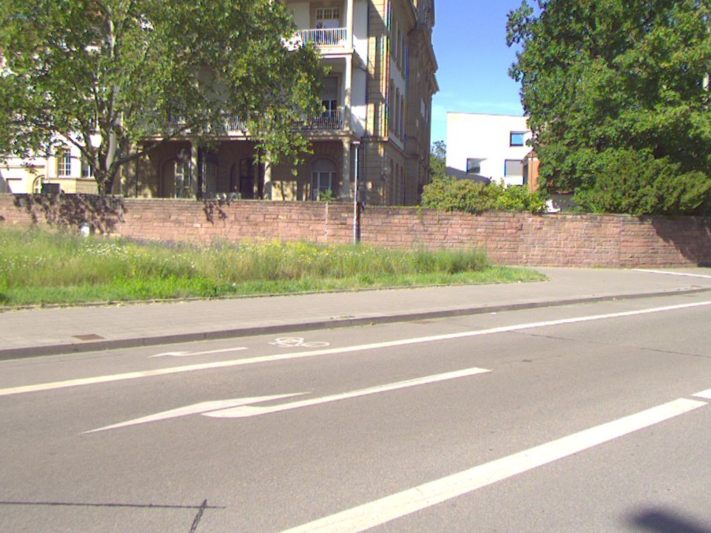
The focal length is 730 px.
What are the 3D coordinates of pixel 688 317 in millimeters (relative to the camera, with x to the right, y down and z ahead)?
(6321, 930, 14834)

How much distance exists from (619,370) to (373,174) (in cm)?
3423

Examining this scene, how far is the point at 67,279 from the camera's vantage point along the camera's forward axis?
45.2ft

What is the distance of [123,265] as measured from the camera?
1455 cm

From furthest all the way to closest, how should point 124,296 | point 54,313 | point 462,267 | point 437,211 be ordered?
point 437,211 → point 462,267 → point 124,296 → point 54,313

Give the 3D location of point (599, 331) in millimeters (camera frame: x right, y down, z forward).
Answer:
(3871, 992, 12264)

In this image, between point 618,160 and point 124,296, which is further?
point 618,160

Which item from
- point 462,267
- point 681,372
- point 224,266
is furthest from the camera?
point 462,267

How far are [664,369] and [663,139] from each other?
27585 mm

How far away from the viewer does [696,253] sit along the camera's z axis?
3574cm

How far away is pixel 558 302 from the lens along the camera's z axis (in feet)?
57.3

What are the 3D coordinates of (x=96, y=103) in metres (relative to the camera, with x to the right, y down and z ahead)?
(-11.97, -7.23, 32.73)

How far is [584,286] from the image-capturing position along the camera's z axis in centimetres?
2068

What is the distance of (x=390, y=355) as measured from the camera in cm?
936

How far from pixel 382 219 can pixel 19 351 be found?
2245 centimetres

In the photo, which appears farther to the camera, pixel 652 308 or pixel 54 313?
pixel 652 308

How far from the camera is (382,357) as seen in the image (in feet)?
30.3

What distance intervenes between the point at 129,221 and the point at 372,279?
17079mm

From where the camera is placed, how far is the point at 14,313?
10825 mm

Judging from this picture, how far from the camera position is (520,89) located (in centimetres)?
4098

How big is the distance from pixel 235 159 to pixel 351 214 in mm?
16037

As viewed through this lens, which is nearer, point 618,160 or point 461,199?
point 461,199

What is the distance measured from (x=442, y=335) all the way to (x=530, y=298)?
6.09 m
